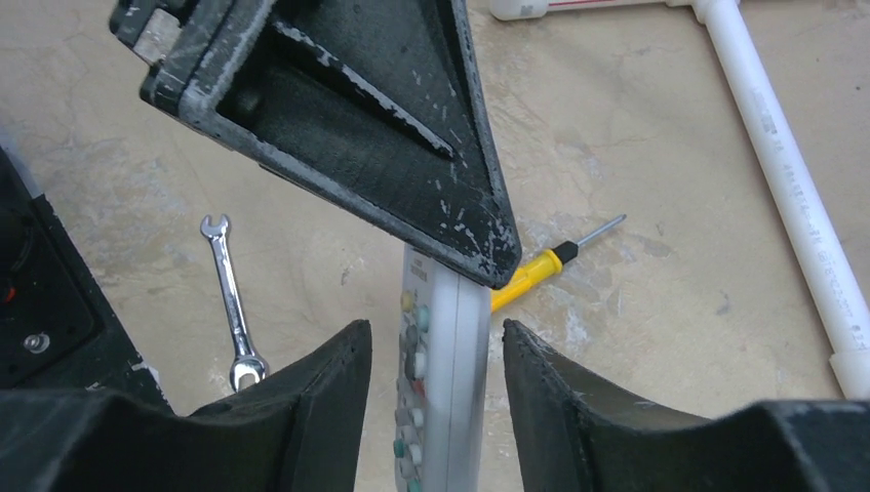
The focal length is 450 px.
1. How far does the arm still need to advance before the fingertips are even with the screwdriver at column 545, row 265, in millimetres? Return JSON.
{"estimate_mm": 122}
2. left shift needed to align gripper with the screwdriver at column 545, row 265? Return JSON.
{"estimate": false}
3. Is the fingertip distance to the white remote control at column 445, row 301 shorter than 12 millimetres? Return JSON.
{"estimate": false}
